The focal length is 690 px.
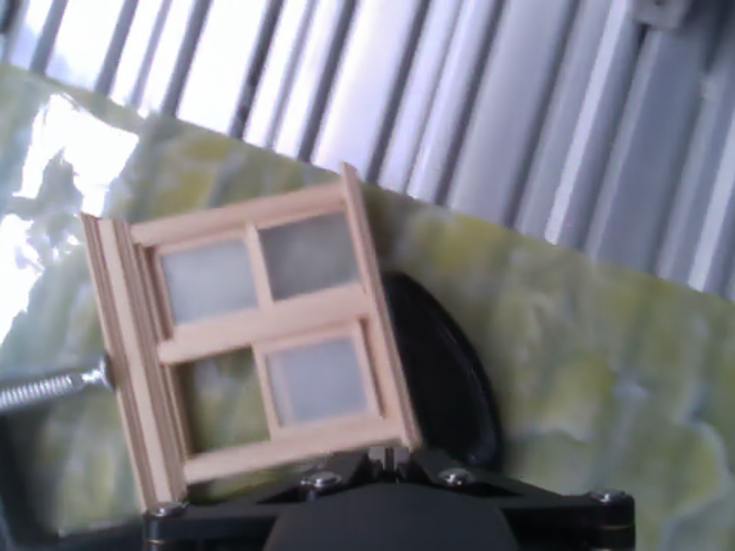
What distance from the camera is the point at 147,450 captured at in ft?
1.205

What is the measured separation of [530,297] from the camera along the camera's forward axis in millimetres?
369

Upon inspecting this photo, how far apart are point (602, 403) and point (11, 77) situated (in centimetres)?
37.3

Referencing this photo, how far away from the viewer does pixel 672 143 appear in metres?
0.368

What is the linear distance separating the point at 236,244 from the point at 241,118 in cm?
7.2

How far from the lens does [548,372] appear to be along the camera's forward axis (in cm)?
36.6

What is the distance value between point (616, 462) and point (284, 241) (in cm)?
21.3

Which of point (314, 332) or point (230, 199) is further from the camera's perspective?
point (230, 199)

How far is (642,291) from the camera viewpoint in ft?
1.193

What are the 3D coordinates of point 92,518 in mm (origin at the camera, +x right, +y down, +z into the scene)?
(-149, 131, 386)

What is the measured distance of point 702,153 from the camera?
0.366 m

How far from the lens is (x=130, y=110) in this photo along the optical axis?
0.394 m

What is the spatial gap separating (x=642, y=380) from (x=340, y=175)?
0.196m

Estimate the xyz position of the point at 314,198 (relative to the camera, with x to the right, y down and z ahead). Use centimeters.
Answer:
(-2.7, -4.0, 36.1)

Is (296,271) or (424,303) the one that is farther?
(296,271)

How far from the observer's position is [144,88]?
0.396 m
